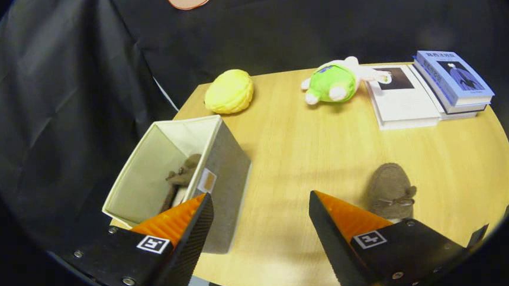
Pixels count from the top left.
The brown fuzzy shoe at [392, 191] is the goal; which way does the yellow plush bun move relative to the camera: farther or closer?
closer
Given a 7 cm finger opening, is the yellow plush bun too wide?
yes
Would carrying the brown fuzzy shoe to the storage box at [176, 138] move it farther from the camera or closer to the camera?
farther
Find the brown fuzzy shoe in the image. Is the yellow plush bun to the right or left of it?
left
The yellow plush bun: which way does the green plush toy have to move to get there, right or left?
left
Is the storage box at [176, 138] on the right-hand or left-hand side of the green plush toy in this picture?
left
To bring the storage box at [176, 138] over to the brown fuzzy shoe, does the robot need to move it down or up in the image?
down
